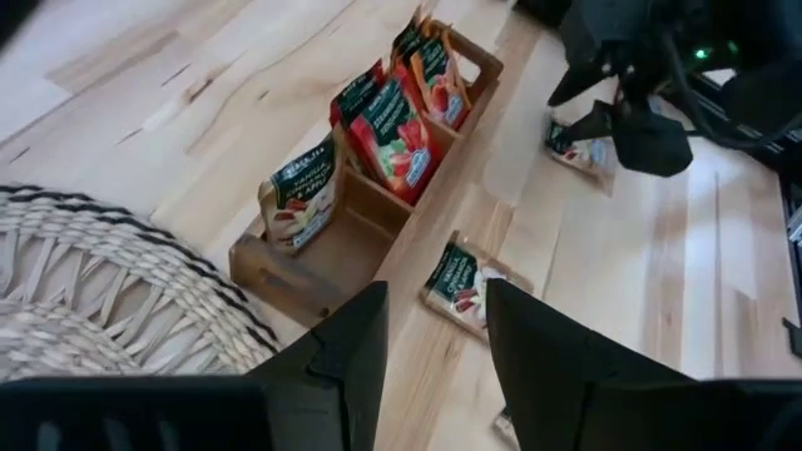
Side of the red strawberry tea packet at (402, 152) the gripper is on (as seen in the image): right
The gripper is, relative to the wooden tray at (305, 282) in this image, on the right.
The vertical direction in the picture that takes the red strawberry tea packet at (402, 152) to the wooden tray at (305, 282) is down.
For the wooden tray at (305, 282) versus the dark label at (305, 176) in the camera frame, the vertical direction is down.
In the image, the sideways direction away from the dark label at (305, 176) for the gripper is right.
